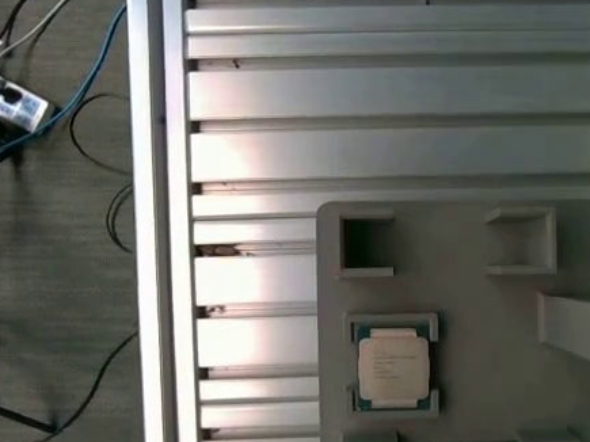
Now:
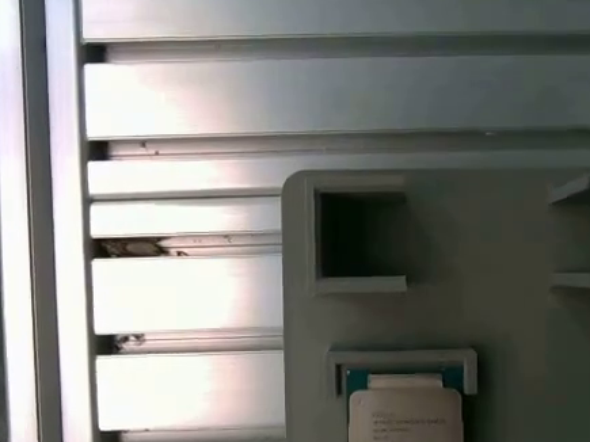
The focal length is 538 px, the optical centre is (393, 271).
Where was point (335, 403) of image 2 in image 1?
[350, 346]
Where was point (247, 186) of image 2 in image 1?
[293, 211]
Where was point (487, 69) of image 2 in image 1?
[445, 136]
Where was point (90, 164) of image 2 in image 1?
[193, 197]
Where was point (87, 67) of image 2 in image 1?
[192, 135]
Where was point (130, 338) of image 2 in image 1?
[216, 309]
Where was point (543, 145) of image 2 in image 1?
[481, 184]
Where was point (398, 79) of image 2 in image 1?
[388, 143]
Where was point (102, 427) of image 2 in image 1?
[200, 365]
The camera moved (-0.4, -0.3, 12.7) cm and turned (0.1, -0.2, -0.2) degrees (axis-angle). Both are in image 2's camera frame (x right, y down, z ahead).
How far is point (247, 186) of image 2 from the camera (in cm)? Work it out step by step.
In image 1: (293, 211)
Lens distortion: small
With the camera's turn undone = (293, 211) rotated by (-0.1, 0.2, 0.2) degrees = (295, 212)
Disparity in x = 295 - 247 = 48 px
Pixels from centre = 295 - 393 = -98 px
Depth = (focal length * move right - pixels from centre * move ahead) / disparity = (538 * (-0.4) - (-98) * 12.7) / 48 = (-215.2 - (-1244.6)) / 48 = 1029.4 / 48 = 21.4 cm
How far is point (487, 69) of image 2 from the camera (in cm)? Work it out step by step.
In image 1: (445, 136)
Lens distortion: small
With the camera's turn undone = (445, 136) rotated by (-0.1, 0.2, 0.2) degrees = (447, 137)
Disparity in y = 137 - 69 = 68 px
Pixels from centre = 137 - 271 = -134 px
Depth = (focal length * move down - pixels from centre * move ahead) / disparity = (538 * (-0.3) - (-134) * 12.7) / 68 = (-161.4 - (-1701.8)) / 68 = 1540.4 / 68 = 22.7 cm
